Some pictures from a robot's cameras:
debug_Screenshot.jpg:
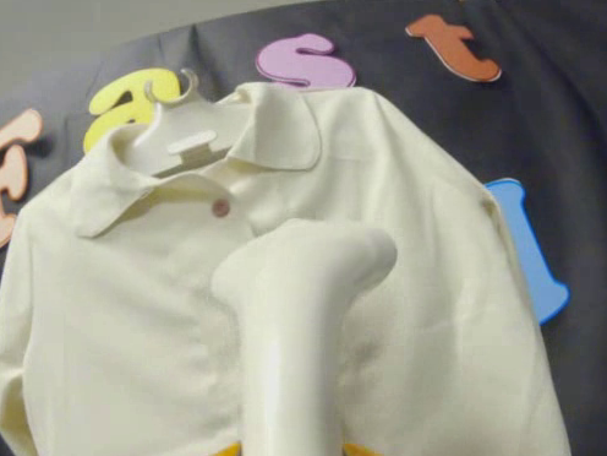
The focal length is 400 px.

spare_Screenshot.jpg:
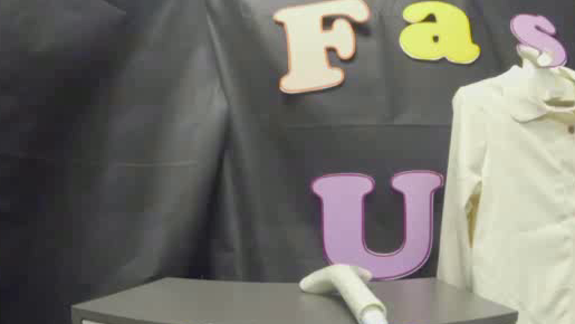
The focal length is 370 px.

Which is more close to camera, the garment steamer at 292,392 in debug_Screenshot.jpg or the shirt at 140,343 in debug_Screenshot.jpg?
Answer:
The garment steamer
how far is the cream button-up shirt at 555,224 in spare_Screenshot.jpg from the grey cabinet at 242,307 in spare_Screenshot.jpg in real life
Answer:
49.8 cm
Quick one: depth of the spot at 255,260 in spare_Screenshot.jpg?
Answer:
85.5 cm
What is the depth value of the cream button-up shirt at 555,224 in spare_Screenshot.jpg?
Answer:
46.2 cm
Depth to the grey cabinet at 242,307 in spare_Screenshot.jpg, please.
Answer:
42.9 cm
